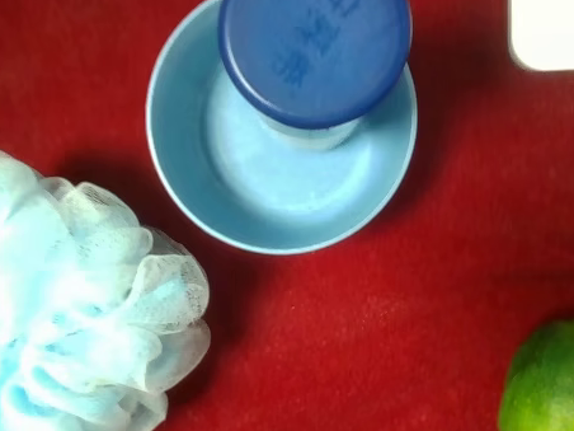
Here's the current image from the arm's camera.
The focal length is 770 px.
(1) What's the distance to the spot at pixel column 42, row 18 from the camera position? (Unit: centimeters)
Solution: About 37 cm.
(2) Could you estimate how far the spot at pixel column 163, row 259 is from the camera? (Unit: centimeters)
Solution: About 30 cm.
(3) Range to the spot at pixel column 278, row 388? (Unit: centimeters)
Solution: About 38 cm.
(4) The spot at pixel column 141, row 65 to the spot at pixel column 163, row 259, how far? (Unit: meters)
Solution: About 0.12 m.
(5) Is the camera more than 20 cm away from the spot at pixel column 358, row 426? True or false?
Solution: True.
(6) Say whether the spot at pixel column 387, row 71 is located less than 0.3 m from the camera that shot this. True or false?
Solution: True.
